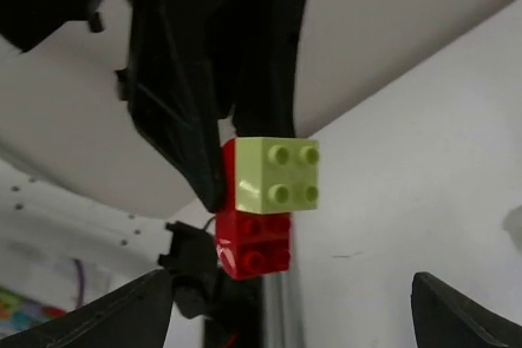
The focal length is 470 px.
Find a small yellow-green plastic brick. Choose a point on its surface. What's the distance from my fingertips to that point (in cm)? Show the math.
Where the fingertips would meet: at (289, 280), depth ≈ 14.9 cm
Small yellow-green plastic brick: at (275, 168), depth ≈ 19.1 cm
Ahead = object depth - fingertip depth = 19.1 - 14.9 = 4.2 cm
Right of the fingertips ≈ -0.7 cm
Down from the fingertips ≈ -4.1 cm
Distance = sqrt(ahead^2 + right^2 + down^2) = sqrt(4.2^2 + (-0.7)^2 + (-4.1)^2) = 5.9 cm
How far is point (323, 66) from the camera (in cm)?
69.1
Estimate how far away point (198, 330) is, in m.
0.650
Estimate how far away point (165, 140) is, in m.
0.230
